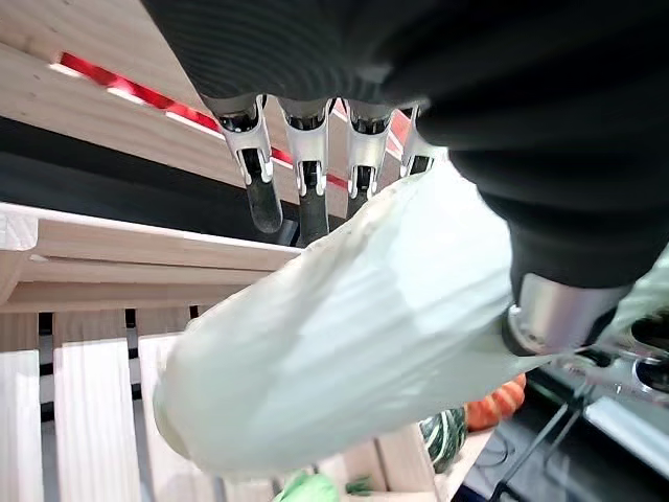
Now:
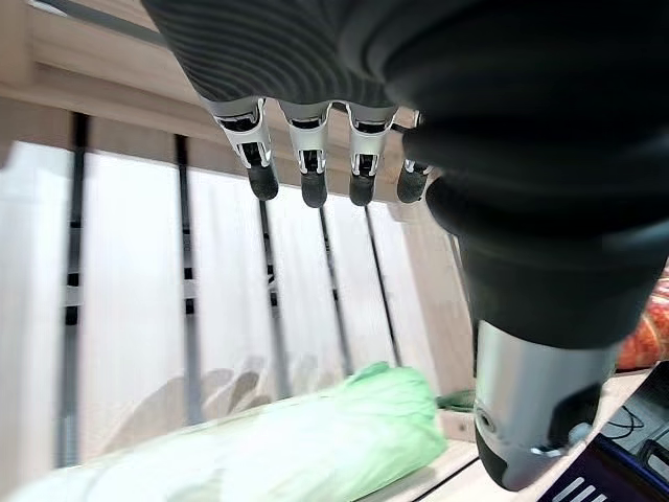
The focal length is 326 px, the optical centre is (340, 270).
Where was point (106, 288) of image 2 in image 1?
[75, 463]
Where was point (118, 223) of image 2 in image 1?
[82, 403]
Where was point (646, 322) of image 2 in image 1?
[486, 393]
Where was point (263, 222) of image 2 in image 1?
hidden
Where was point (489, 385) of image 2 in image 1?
on the gripper
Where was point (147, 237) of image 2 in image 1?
[106, 409]
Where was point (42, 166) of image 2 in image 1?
[20, 371]
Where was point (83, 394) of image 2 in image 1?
out of view
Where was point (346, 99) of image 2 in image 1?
on the gripper
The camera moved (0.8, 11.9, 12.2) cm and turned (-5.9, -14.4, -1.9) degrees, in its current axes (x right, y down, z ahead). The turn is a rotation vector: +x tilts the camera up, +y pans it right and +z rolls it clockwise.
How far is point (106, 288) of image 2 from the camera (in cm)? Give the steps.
Same point in image 1: (75, 463)
Lens distortion: small
With the camera's turn undone = (75, 463) rotated by (5.9, 14.4, 1.9) degrees = (194, 391)
Disparity in y = 391 - 288 = 103 px
Pixels from centre = 391 - 270 = 121 px
Depth = (focal length * move down - pixels from centre * move ahead) / disparity = (326 * 11.9 - 121 * 12.2) / 103 = (3879.4 - 1476.2) / 103 = 2403.2 / 103 = 23.3 cm
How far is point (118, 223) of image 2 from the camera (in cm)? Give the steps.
Same point in image 1: (82, 403)
Lens distortion: small
With the camera's turn undone = (82, 403) rotated by (5.9, 14.4, 1.9) degrees = (198, 344)
Disparity in y = 344 - 223 = 121 px
Pixels from centre = 344 - 270 = 74 px
Depth = (focal length * move down - pixels from centre * move ahead) / disparity = (326 * 11.9 - 74 * 12.2) / 121 = (3879.4 - 902.8) / 121 = 2976.6 / 121 = 24.6 cm
